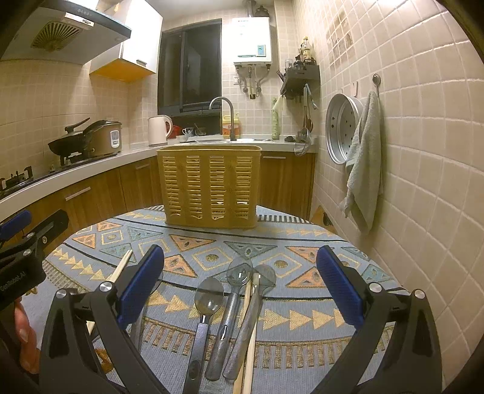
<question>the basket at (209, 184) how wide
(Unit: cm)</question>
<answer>18.1 cm</answer>
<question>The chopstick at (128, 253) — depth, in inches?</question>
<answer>9.8 in</answer>
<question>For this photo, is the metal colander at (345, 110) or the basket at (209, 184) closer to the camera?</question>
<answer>the basket</answer>
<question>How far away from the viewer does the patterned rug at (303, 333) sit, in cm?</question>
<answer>14.9 cm</answer>
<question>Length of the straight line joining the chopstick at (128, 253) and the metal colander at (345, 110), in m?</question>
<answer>0.818 m</answer>
